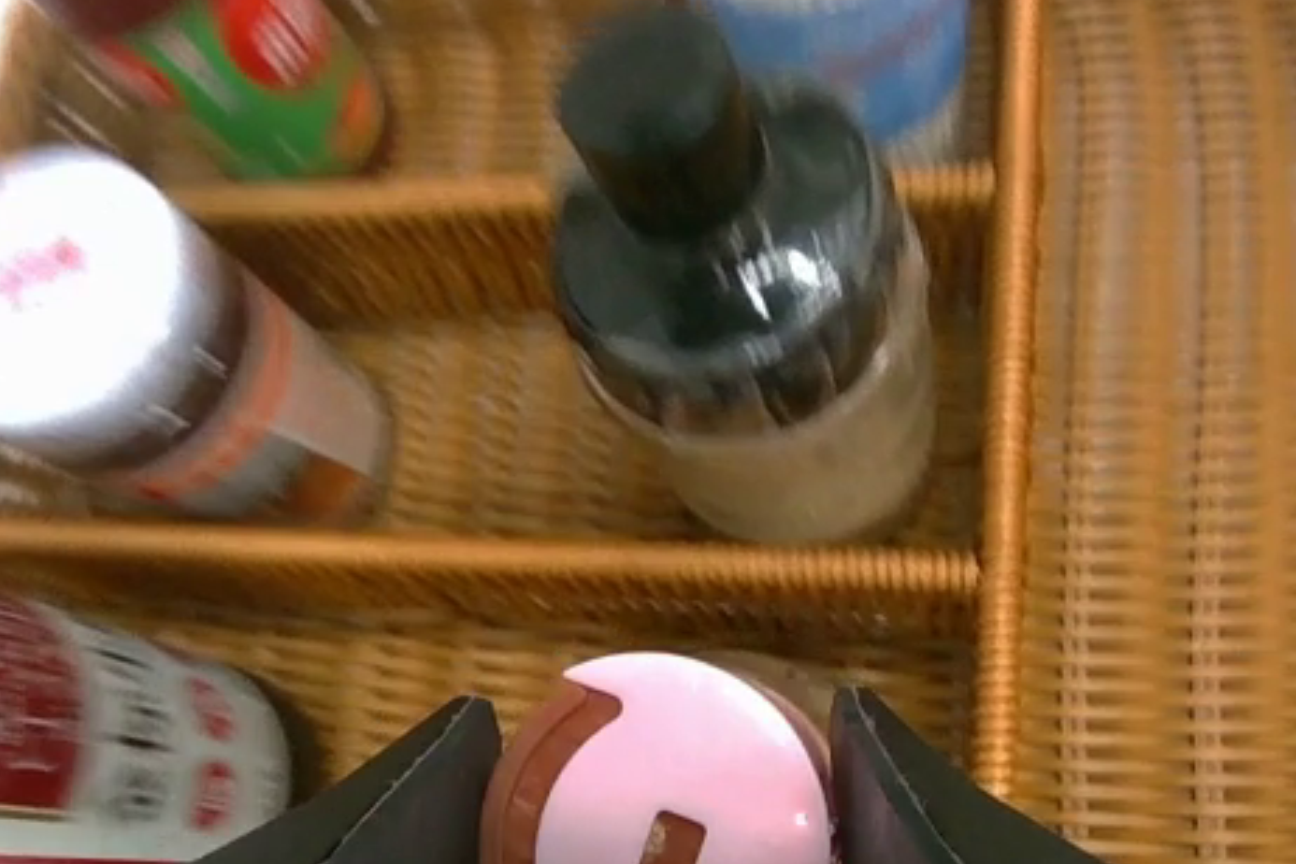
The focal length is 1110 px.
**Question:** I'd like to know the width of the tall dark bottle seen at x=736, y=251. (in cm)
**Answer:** 6 centimeters

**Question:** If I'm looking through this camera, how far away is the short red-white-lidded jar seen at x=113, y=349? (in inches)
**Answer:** 8 inches

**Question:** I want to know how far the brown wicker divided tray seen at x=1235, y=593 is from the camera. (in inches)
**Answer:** 10 inches

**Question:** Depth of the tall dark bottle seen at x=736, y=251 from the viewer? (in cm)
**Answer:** 16 centimeters

